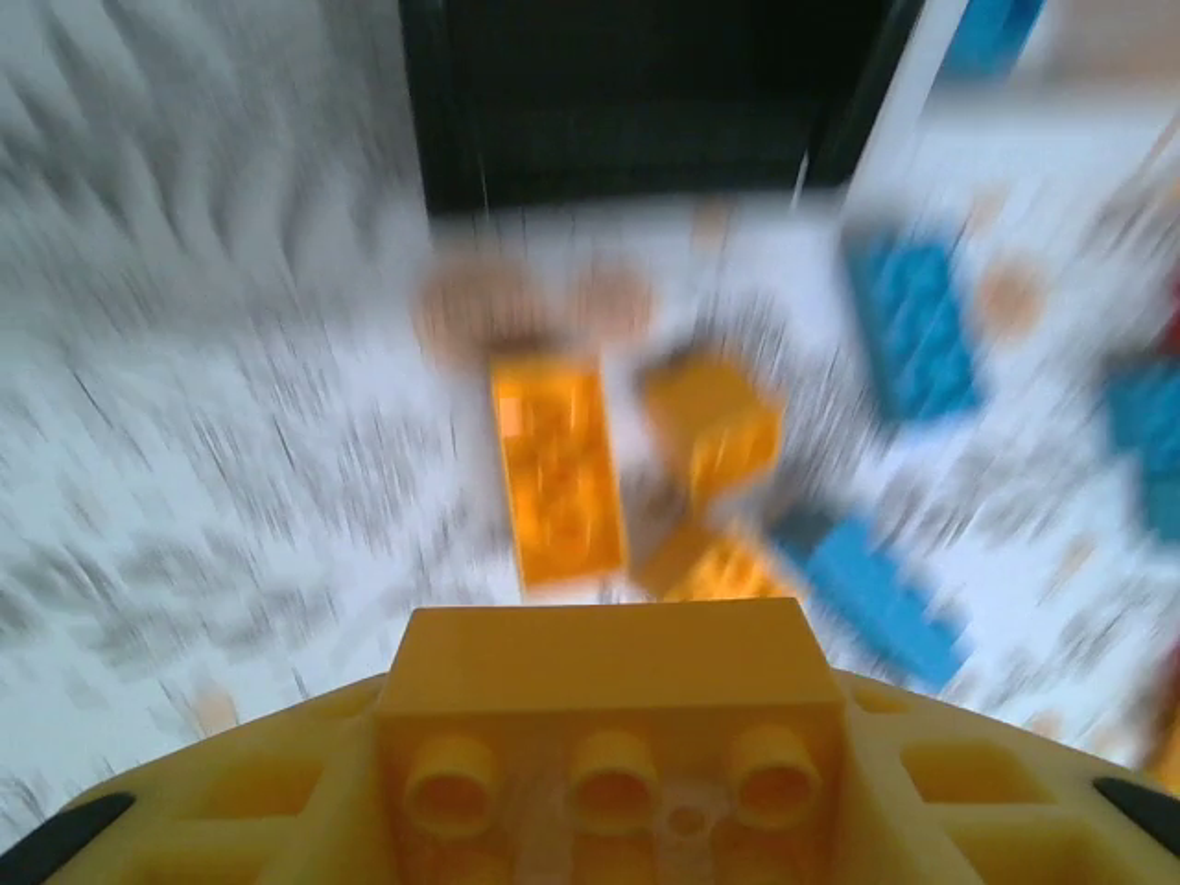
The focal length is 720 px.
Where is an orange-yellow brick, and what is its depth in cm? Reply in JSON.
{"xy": [550, 410], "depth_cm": 20.5}
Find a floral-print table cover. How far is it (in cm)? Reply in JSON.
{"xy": [247, 474], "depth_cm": 20.8}
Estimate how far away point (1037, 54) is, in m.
0.255
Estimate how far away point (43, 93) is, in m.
0.195
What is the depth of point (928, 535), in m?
0.253
